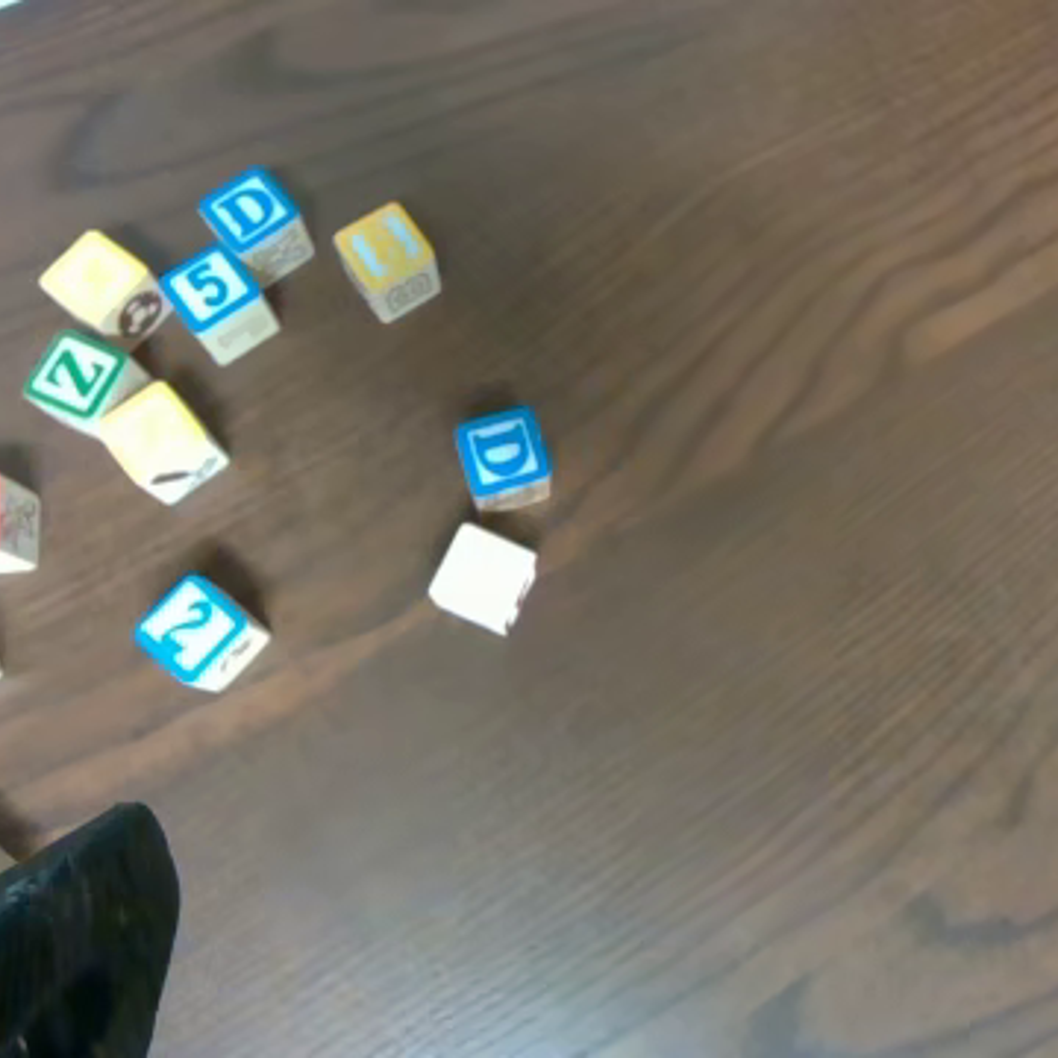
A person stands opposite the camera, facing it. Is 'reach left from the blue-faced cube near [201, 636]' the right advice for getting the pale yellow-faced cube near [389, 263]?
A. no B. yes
B
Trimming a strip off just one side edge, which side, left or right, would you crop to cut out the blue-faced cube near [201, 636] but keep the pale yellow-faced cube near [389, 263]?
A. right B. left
B
